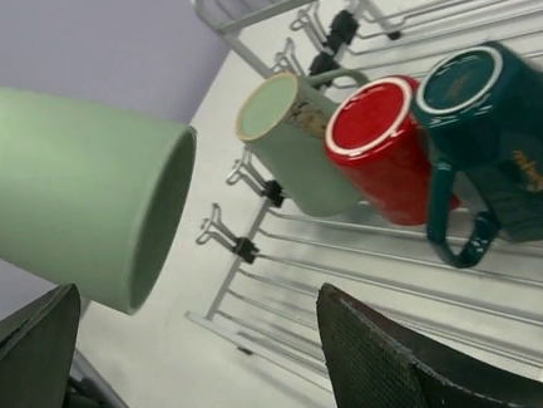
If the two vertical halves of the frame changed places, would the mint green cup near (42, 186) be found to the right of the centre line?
yes

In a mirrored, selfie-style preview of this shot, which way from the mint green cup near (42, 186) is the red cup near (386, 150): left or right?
left

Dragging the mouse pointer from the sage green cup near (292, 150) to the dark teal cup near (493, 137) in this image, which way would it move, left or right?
right

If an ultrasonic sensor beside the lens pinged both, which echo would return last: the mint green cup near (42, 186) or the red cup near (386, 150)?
the red cup

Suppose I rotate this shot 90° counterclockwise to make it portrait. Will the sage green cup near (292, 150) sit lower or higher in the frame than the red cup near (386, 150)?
lower

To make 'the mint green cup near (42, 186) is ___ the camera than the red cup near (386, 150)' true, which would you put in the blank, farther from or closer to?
closer to

